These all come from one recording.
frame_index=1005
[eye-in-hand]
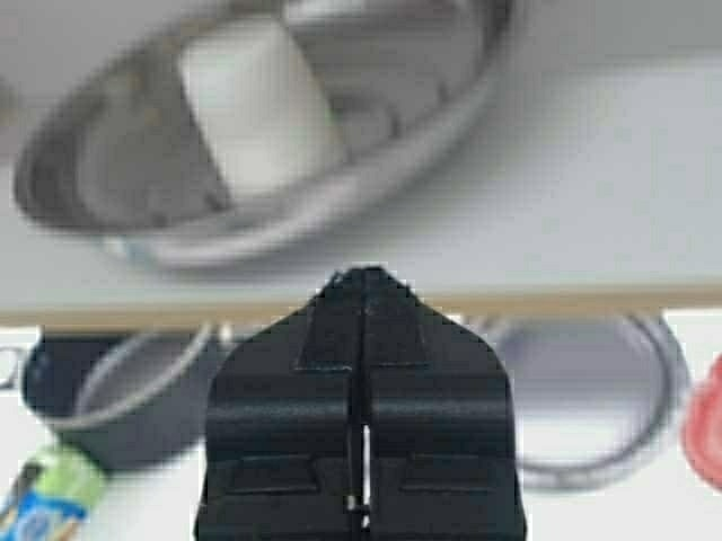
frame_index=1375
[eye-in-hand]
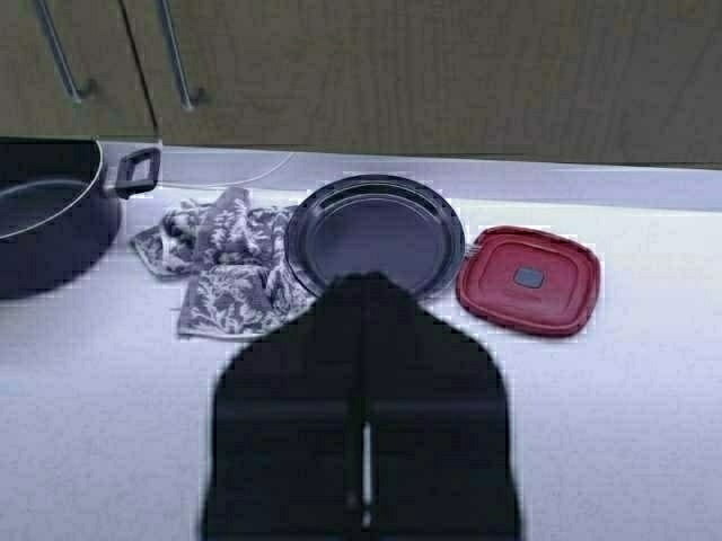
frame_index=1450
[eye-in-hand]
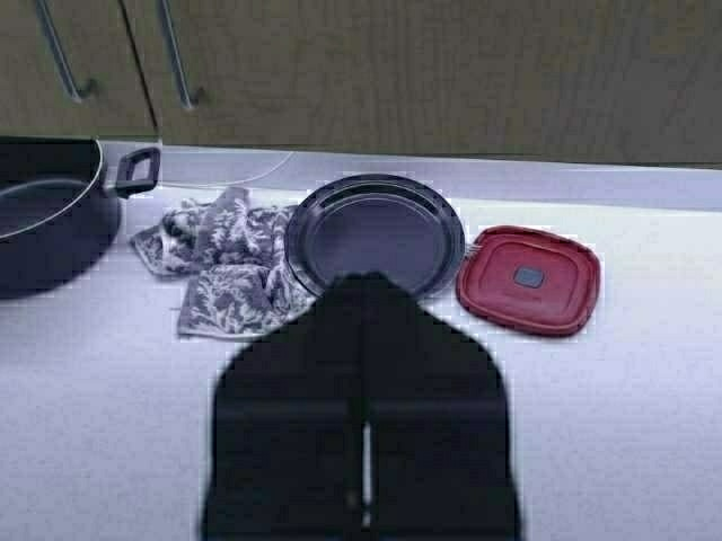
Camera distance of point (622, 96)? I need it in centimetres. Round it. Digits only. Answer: 46
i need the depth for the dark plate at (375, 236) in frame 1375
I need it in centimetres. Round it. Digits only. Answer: 88
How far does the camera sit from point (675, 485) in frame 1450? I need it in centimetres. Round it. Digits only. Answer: 66
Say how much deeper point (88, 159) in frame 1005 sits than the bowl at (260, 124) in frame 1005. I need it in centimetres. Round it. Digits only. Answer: 8
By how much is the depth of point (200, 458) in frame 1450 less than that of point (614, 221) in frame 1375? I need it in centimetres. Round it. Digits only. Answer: 23
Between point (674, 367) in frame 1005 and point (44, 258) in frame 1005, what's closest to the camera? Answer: point (44, 258) in frame 1005
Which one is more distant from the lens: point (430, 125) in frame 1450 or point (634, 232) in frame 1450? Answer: point (634, 232) in frame 1450
